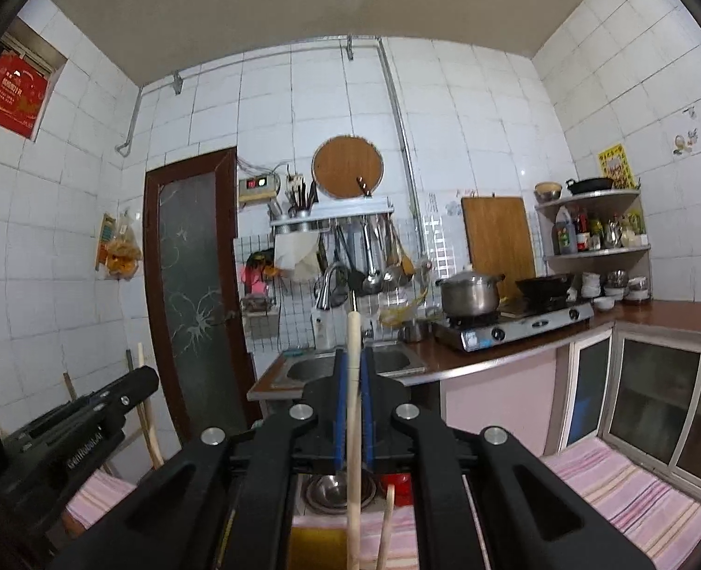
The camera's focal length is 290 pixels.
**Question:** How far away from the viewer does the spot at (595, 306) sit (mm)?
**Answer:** Estimated at 1130 millimetres.

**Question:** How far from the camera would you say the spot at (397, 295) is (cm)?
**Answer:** Roughly 138.7 centimetres from the viewpoint.

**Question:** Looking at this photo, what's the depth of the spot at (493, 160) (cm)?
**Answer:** Close to 145.8 centimetres.

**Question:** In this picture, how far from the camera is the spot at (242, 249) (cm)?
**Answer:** That's 139.9 centimetres.

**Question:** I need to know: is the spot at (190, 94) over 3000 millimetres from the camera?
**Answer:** no

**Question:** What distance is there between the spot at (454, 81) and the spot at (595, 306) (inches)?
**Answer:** Close to 64.3 inches.

